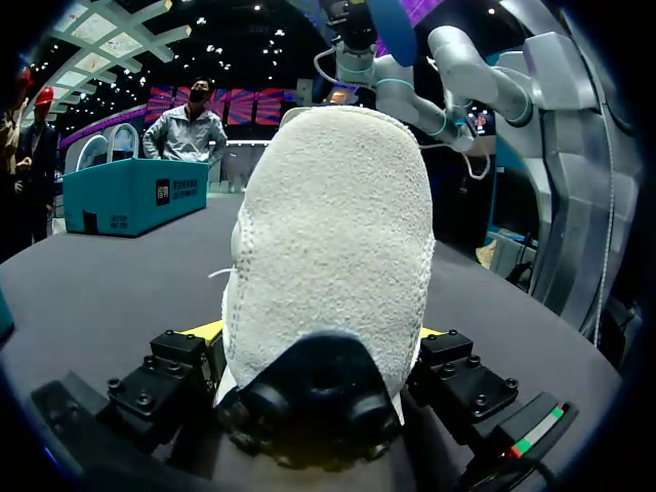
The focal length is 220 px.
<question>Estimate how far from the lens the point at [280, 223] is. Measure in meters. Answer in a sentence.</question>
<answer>From where the picture was taken, the point at [280, 223] is about 0.054 m away.</answer>
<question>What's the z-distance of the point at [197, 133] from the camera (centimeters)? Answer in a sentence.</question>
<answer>The z-distance from the camera to the point at [197, 133] is 110.1 cm.</answer>
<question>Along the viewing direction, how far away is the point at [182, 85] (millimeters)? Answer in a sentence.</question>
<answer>Seen from the camera, the point at [182, 85] lies at a depth of 3671 mm.</answer>
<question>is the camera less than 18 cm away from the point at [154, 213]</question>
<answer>No</answer>
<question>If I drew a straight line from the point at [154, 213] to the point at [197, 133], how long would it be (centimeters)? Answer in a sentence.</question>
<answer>The segment joining the point at [154, 213] and the point at [197, 133] has a length of 110.7 cm.</answer>
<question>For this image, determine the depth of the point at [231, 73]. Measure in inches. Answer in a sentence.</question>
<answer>The z-distance from the camera to the point at [231, 73] is 158.0 in.</answer>
